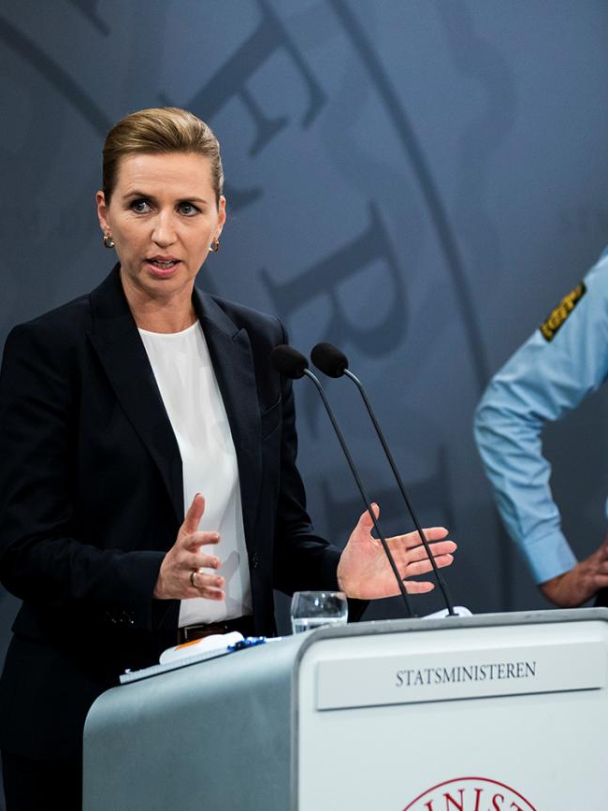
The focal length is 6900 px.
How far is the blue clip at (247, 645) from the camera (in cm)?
880.0
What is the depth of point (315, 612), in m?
8.872
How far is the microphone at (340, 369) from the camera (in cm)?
901.2
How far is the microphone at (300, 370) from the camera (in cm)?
903.2
